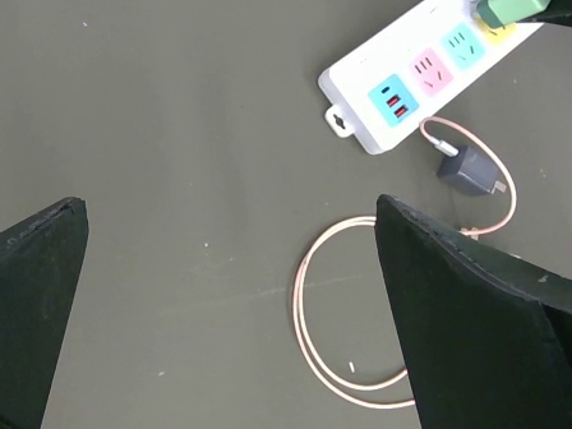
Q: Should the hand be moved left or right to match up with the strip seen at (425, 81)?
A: For alignment with the strip seen at (425, 81), the direction of travel is right.
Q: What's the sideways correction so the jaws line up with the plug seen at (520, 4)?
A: Seen from the wrist camera, the plug seen at (520, 4) is offset from the fingertips by 21.6 cm to the right.
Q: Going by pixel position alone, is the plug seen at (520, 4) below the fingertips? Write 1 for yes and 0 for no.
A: 0.
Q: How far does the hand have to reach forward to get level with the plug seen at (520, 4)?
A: Measured along the approach axis, the fingertips are short of the plug seen at (520, 4) by 23.9 cm.
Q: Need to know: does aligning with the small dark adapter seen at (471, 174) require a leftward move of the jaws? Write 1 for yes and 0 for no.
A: 0
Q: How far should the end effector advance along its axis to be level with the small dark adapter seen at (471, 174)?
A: The forward offset of the small dark adapter seen at (471, 174) from the gripper's fingertips along the tool axis is 15.6 cm.
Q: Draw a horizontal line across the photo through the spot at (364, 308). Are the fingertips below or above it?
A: In the photo, the fingertips are above the spot at (364, 308).
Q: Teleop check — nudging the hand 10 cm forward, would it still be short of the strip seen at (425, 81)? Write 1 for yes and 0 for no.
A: 1
